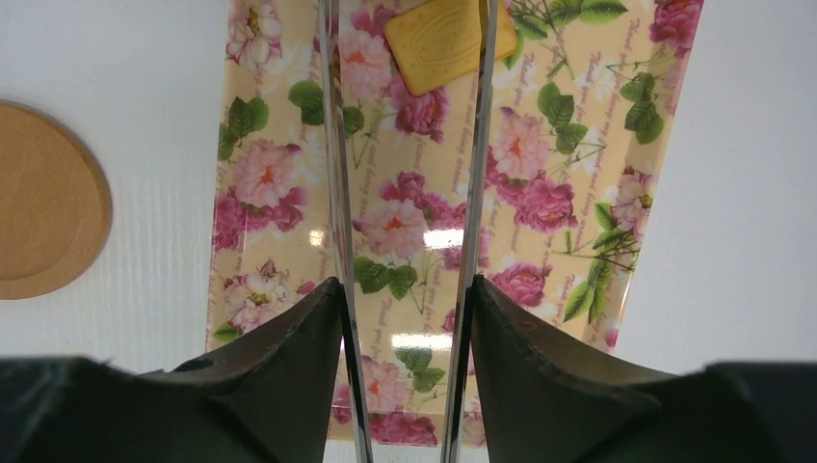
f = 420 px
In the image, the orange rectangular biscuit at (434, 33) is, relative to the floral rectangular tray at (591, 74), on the left.
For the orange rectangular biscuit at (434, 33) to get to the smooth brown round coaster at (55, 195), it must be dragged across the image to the left.
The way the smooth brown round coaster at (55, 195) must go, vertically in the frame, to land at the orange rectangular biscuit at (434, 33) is up.
